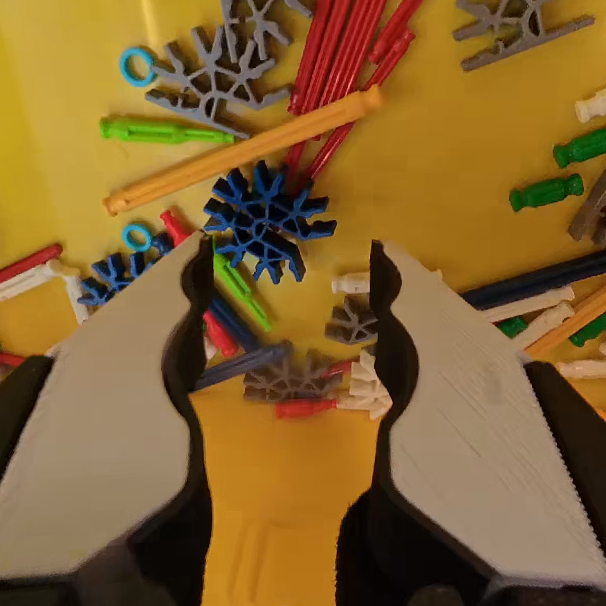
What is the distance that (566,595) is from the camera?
0.203ft

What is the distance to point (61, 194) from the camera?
16.9 centimetres

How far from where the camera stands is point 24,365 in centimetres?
9.3

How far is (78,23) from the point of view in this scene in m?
0.141

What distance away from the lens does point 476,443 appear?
0.080 metres

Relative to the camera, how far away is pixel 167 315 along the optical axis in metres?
0.104

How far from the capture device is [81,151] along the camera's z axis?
0.160 m

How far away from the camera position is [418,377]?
0.300 feet

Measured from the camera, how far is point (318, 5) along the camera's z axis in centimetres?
12.9
